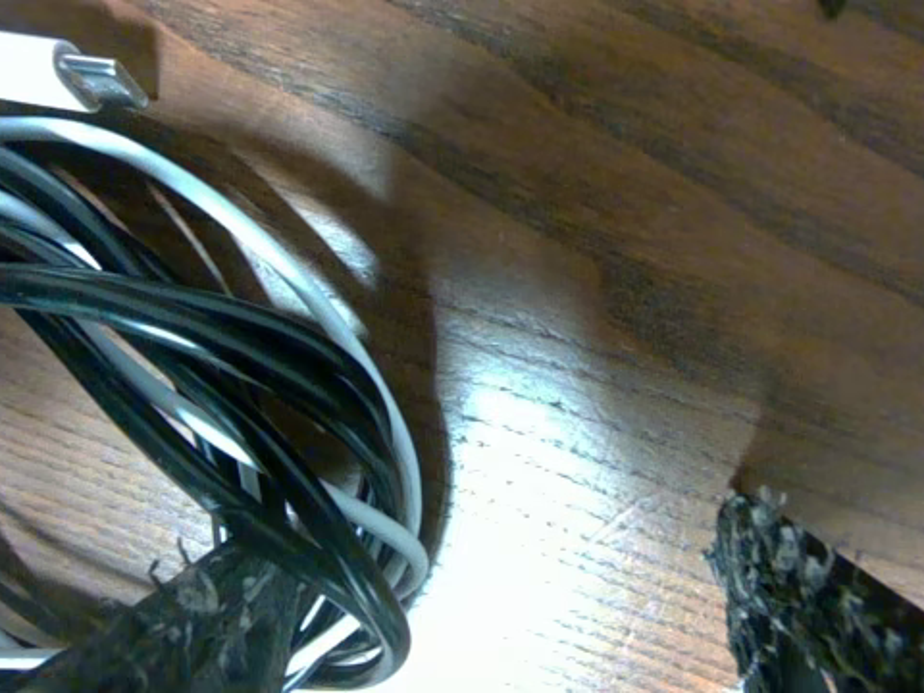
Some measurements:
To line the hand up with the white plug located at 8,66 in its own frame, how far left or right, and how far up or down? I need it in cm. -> 5.6 centimetres left, 7.1 centimetres up
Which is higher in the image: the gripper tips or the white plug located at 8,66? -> the white plug located at 8,66
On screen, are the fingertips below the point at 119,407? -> yes
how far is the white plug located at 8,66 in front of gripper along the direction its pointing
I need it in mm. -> 6 millimetres
